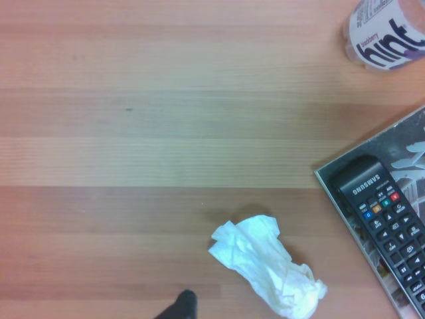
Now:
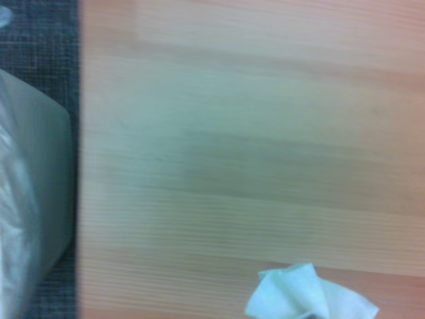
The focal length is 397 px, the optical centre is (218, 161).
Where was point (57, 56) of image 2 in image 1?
out of view
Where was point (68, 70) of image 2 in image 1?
out of view
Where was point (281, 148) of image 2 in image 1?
out of view
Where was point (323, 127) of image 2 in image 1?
out of view
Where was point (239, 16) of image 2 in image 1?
out of view
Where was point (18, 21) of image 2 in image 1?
out of view
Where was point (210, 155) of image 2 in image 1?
out of view
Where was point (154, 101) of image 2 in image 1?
out of view
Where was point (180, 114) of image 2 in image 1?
out of view
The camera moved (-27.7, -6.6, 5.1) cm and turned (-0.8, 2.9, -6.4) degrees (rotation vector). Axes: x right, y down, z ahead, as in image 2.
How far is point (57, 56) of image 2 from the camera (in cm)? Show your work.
Match in image 1: out of view, so can't triangulate
Estimated depth ≈ 74.2 cm
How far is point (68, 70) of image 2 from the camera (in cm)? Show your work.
Match in image 1: out of view, so can't triangulate
Estimated depth ≈ 74.2 cm
